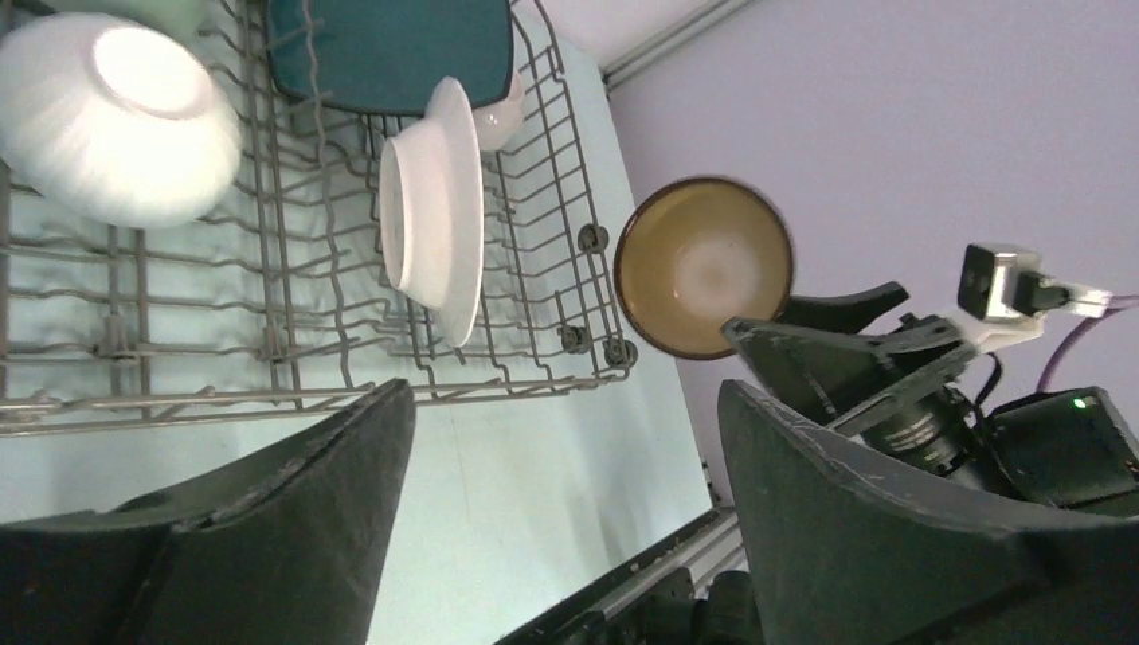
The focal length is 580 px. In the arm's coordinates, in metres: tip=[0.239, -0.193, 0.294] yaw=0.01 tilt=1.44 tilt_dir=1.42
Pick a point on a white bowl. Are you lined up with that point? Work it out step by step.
White bowl: at (120, 135)
Where the gripper would land if lowered straight down: (168, 514)
Offset right in the image: about -0.092 m
Offset up in the image: about 0.164 m
Image right, in the arm's axes = (cos(yaw), sin(yaw)) = (cos(0.01), sin(0.01)) = (1.000, 0.010)
Image up, in the arm's axes = (-sin(yaw), cos(yaw)) = (-0.010, 1.000)
Move = offset right * image right + offset up * image up = -0.092 * (1.000, 0.010) + 0.164 * (-0.010, 1.000) = (-0.094, 0.163) m
New position = tip + move = (0.239, -0.193) + (-0.094, 0.163) = (0.145, -0.030) m
Length of the move = sqrt((-0.094)^2 + 0.163^2) = 0.188 m
Lined up (within 0.02 m)? 0.188 >= 0.02, so no
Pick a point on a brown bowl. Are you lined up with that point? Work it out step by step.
Brown bowl: at (705, 255)
Where the gripper would land if lowered straight down: (168, 514)
Offset right in the image: about 0.170 m
Offset up in the image: about 0.147 m
Image right, in the arm's axes = (cos(yaw), sin(yaw)) = (cos(0.01), sin(0.01)) = (1.000, 0.010)
Image up, in the arm's axes = (-sin(yaw), cos(yaw)) = (-0.010, 1.000)
Move = offset right * image right + offset up * image up = 0.170 * (1.000, 0.010) + 0.147 * (-0.010, 1.000) = (0.169, 0.149) m
New position = tip + move = (0.239, -0.193) + (0.169, 0.149) = (0.408, -0.044) m
Length of the move = sqrt(0.169^2 + 0.149^2) = 0.225 m
Lined up (within 0.02 m)? 0.225 >= 0.02, so no
